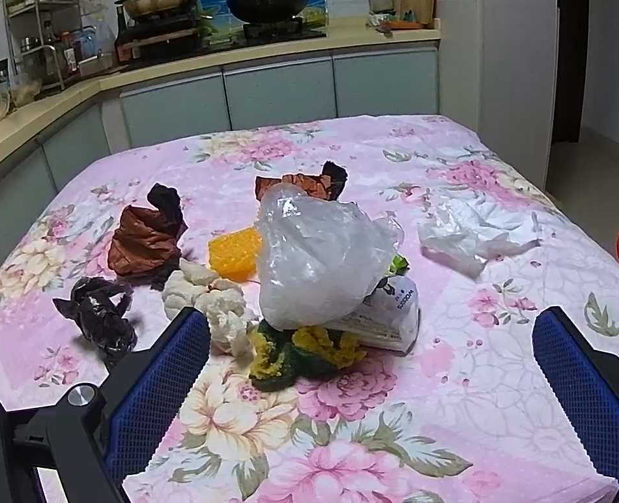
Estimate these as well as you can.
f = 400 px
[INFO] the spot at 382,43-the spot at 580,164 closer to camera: the spot at 382,43
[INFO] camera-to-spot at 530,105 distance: 1096 mm
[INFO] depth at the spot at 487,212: 344 mm
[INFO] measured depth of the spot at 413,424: 206 mm
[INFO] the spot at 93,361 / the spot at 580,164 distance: 2397 mm
